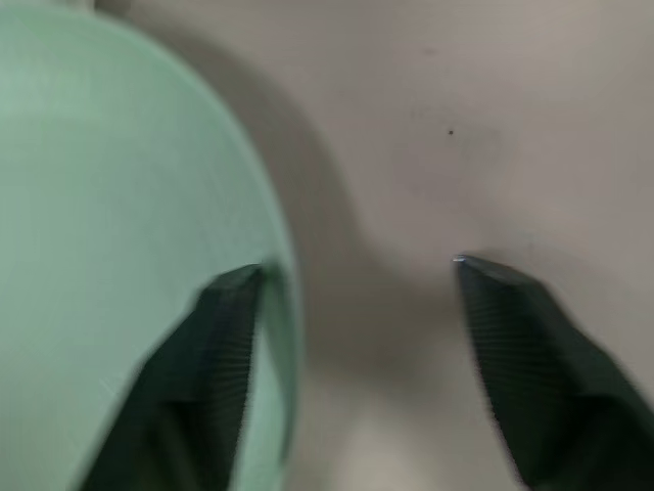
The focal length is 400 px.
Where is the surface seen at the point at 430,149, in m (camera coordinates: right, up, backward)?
(0.029, 0.026, -0.106)

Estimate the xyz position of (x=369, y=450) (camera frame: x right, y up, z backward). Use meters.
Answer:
(0.011, -0.048, -0.095)

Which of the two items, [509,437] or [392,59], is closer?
[509,437]

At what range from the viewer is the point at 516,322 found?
2.99 inches

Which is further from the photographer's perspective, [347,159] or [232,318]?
[347,159]

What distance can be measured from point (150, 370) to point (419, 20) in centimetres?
11.0

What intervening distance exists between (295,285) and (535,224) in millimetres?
62

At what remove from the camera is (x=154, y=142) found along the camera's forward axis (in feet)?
0.36

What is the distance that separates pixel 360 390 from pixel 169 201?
7.1 centimetres

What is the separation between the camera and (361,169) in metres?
0.11

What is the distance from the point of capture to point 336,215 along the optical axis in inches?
4.19

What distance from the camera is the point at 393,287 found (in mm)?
103

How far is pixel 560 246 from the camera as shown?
0.323 ft

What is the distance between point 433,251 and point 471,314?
2.0cm

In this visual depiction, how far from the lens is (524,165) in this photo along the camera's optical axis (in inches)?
4.02

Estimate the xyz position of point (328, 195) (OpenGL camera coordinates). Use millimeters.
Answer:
(2, 14, -107)

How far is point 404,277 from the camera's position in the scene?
0.10 m

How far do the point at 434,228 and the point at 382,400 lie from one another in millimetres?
45

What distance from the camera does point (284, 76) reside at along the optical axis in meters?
0.11

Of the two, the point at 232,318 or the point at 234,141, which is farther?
the point at 234,141

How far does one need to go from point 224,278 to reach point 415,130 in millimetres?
63
